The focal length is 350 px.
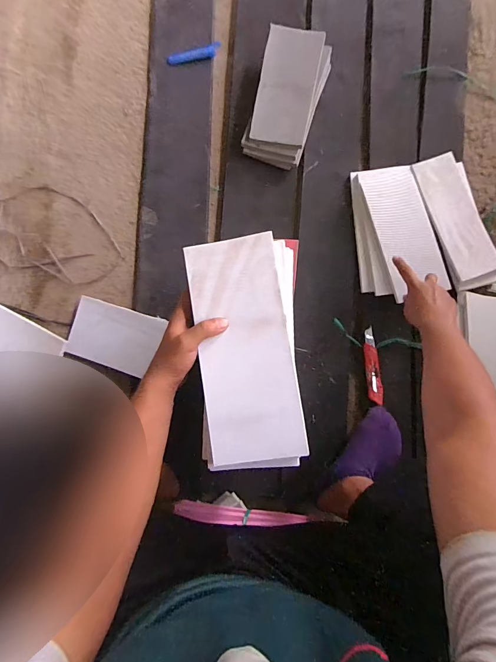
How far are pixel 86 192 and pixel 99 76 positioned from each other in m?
0.317

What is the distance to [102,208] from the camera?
2.782 ft

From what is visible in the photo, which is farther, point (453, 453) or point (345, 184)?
point (345, 184)

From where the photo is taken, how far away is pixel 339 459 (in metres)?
0.736

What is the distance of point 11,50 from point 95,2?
24.5 centimetres

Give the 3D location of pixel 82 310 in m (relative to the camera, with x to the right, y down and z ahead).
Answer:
(-0.378, -0.048, 0.802)

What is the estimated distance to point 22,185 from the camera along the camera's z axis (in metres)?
0.868

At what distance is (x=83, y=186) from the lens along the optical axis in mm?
847

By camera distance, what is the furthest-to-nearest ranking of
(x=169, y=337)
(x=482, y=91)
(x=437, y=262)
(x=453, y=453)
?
(x=482, y=91) > (x=437, y=262) > (x=169, y=337) > (x=453, y=453)

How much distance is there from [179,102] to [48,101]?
0.338 meters

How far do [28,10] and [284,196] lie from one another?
0.819 metres

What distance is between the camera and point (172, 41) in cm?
86.3

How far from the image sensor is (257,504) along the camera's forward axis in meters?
0.733

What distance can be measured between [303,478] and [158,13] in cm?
115.4

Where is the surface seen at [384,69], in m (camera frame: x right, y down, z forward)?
(0.313, -0.600, 0.805)

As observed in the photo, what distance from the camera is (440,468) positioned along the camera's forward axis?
14.85 inches

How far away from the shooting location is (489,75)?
84.1 cm

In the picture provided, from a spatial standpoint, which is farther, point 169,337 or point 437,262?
point 437,262

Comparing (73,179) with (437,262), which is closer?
(437,262)

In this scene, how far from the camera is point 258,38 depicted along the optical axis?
0.873 meters

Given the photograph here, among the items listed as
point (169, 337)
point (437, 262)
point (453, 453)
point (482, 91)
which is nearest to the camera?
point (453, 453)

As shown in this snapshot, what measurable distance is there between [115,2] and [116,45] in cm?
12.3

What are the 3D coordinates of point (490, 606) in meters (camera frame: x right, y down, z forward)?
(0.166, 0.188, 0.240)
